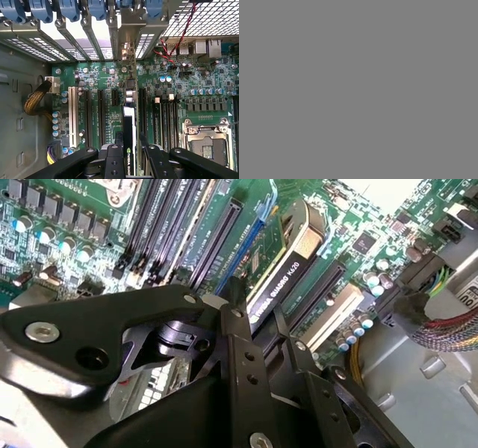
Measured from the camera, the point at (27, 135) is 17.2 cm away.
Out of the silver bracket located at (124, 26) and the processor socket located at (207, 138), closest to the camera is the silver bracket.
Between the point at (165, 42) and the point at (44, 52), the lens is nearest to the point at (44, 52).
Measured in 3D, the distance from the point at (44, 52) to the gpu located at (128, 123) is 12.6 cm.
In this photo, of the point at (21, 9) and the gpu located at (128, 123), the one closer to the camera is the point at (21, 9).
